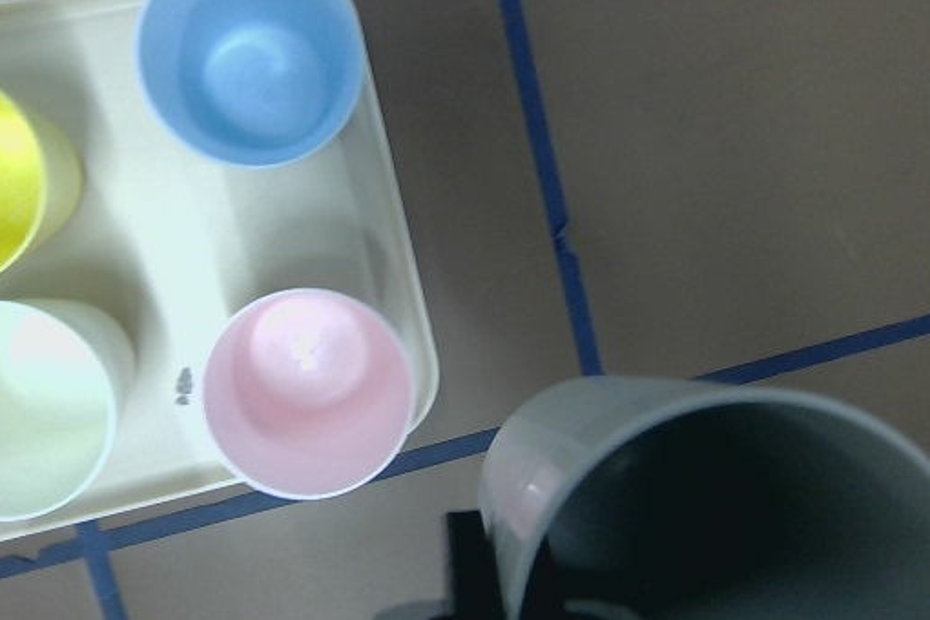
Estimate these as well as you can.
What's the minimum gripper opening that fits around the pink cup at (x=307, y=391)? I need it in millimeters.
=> 81
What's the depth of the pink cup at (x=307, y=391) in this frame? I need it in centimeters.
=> 35.9
